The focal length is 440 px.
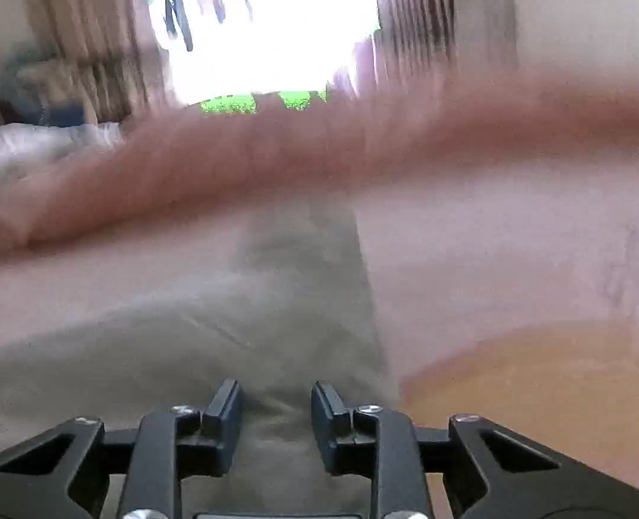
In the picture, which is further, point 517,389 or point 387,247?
point 387,247

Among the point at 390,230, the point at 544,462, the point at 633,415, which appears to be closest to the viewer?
the point at 544,462

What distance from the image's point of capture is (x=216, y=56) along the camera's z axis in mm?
2708

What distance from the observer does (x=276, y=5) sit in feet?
8.478

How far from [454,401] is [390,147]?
524 millimetres

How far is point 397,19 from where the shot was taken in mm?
2256

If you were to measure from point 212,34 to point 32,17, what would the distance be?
1.186m

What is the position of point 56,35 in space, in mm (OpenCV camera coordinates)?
(-1440, -1305, 1979)

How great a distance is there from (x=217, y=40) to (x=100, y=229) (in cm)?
252.5

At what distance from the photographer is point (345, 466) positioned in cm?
9.2

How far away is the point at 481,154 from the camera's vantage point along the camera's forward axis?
66.2 centimetres

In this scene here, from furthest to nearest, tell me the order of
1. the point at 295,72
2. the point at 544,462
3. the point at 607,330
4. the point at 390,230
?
1. the point at 295,72
2. the point at 390,230
3. the point at 607,330
4. the point at 544,462

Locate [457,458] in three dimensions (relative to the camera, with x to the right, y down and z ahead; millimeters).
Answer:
(28, 39, 80)

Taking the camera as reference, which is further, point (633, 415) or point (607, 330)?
point (607, 330)

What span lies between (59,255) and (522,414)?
56.8cm

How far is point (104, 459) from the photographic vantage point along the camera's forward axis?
0.249ft

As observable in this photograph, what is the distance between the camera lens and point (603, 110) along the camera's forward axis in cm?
67.6

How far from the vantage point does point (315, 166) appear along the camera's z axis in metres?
0.644

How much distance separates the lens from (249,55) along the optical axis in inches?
106.73

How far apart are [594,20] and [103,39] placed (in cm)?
227.9

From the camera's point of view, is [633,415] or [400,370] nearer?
[633,415]

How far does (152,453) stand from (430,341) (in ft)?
0.604

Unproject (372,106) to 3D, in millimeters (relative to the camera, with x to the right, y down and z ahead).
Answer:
(87, -244, 687)
